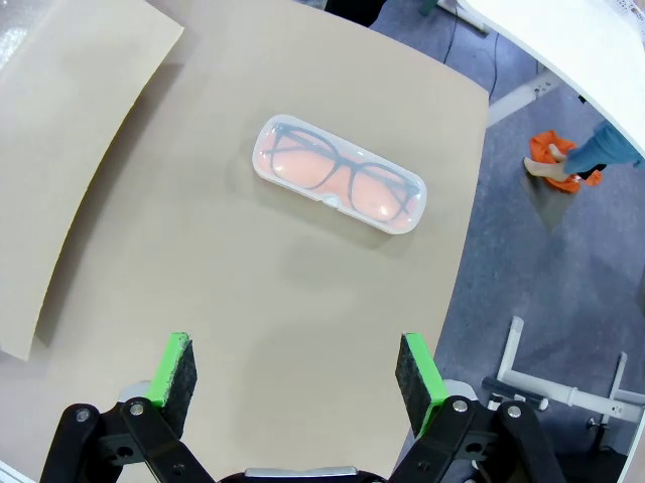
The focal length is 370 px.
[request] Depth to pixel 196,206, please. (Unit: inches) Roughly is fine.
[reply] 12 in
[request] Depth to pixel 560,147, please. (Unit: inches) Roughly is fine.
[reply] 59 in
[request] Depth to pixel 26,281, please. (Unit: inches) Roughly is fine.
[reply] 9 in
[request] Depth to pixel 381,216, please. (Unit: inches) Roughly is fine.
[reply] 13 in
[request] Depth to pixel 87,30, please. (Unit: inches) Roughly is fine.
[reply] 9 in
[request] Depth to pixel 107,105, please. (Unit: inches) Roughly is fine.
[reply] 10 in
